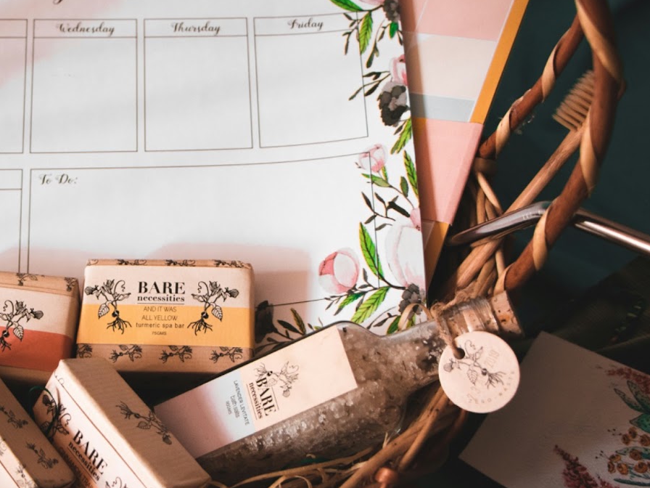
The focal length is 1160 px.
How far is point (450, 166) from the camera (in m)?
0.58
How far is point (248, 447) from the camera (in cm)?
47.7
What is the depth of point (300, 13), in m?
0.61
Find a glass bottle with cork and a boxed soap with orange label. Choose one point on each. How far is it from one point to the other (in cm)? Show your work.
Glass bottle with cork: at (343, 389), depth ≈ 46.3 cm
Boxed soap with orange label: at (114, 459), depth ≈ 45.0 cm
Offset across the image ≈ 9.4 cm
Depth offset = 46.3 − 45.0 = 1.3 cm
Total distance = √(offset across the image² + depth offset²) = √(9.4² + 1.3²) = 9.5 cm
